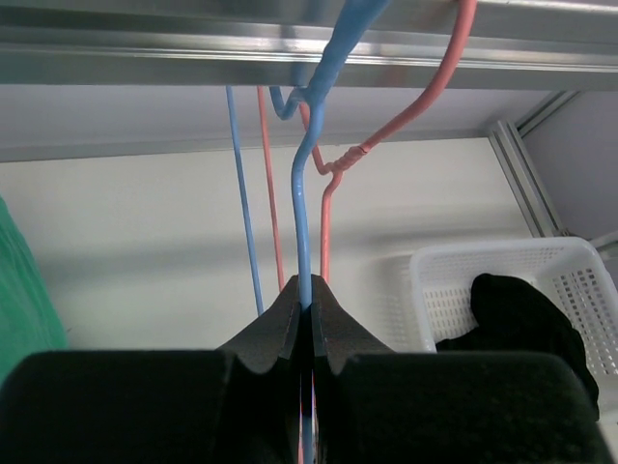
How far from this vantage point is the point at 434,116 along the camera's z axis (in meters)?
0.727

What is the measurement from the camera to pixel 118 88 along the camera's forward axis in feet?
1.650

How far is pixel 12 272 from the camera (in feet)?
1.013

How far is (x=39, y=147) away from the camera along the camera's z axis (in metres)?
0.560

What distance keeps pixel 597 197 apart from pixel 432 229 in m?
0.321

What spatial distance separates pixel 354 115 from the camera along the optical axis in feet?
2.179

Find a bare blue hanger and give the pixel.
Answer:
(299,193)

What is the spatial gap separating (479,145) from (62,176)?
0.757 m

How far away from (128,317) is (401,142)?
0.558m

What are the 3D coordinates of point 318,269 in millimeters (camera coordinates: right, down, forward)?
(10, 48, 594)

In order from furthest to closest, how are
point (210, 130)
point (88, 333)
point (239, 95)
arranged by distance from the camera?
point (210, 130) > point (239, 95) > point (88, 333)

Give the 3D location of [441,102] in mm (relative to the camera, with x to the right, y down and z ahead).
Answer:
(239, -248, 693)

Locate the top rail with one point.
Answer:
[145, 53]

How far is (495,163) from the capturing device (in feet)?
2.535

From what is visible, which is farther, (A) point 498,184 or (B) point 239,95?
(A) point 498,184

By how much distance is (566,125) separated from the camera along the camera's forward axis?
0.745 metres

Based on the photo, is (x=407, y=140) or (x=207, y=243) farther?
(x=407, y=140)

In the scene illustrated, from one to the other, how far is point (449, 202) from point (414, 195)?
0.071 metres

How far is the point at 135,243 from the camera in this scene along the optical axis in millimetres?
541
